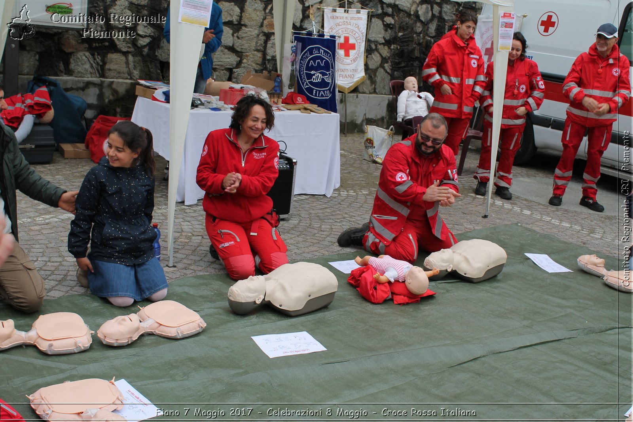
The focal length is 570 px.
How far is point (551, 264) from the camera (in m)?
4.609
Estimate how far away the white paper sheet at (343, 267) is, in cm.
421.5
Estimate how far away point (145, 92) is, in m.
5.938
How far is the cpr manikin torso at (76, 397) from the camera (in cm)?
222.9
